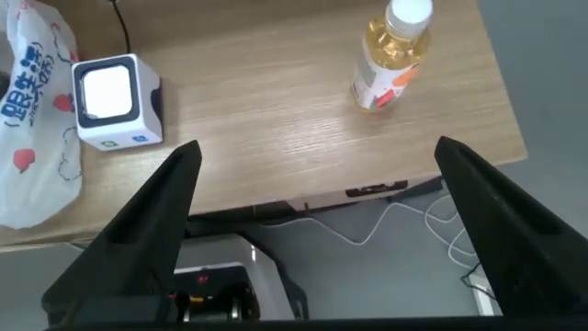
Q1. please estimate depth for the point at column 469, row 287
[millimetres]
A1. ~1092 millimetres

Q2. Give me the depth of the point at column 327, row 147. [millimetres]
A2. ~437 millimetres

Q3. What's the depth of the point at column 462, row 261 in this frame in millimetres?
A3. ~1115 millimetres

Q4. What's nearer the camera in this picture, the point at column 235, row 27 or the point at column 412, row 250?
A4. the point at column 235, row 27

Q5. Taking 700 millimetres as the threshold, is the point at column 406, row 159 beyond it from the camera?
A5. no

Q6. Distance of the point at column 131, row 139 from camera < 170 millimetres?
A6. no

